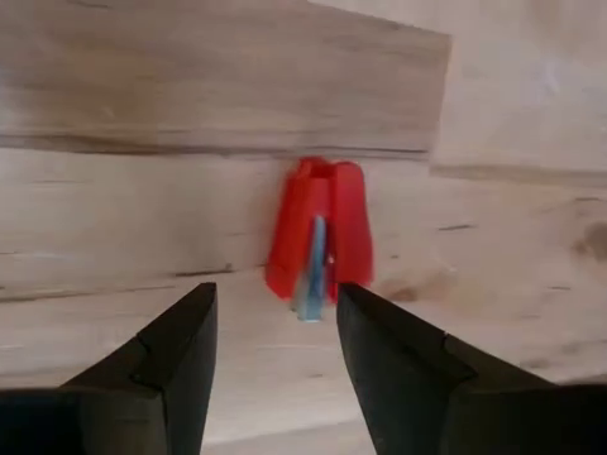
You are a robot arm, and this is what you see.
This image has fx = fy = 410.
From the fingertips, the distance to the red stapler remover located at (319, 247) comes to 1.6 cm.
